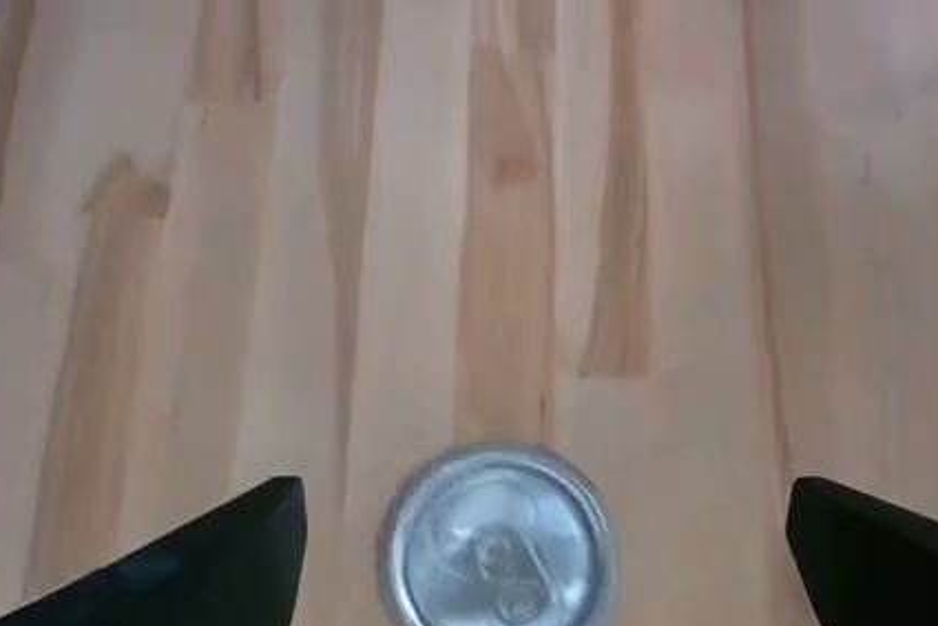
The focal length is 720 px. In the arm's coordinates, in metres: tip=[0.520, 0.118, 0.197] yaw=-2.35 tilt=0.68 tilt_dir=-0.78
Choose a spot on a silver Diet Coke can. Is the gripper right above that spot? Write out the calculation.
Silver Diet Coke can: at (501, 560)
Going straight down, the gripper lands at: (541, 554)
Gap right in the picture ≈ -0.010 m
Gap up in the picture ≈ -0.001 m
Picture right, in the arm's axes = (cos(yaw), sin(yaw)) = (cos(-2.35), sin(-2.35)) = (-0.703, -0.711)
Picture up, in the arm's axes = (-sin(yaw), cos(yaw)) = (0.711, -0.703)
Move = gap right · picture right + gap up · picture up = -0.010 · (-0.703, -0.711) + (-0.001) · (0.711, -0.703) = (0.006, 0.008) m
Goal = tip + move = (0.520, 0.118) + (0.006, 0.008) = (0.526, 0.126) m
Distance to move = √(0.006² + 0.008²) = 0.010 m
Lined up (within 0.02 m)? 0.010 < 0.02, so yes
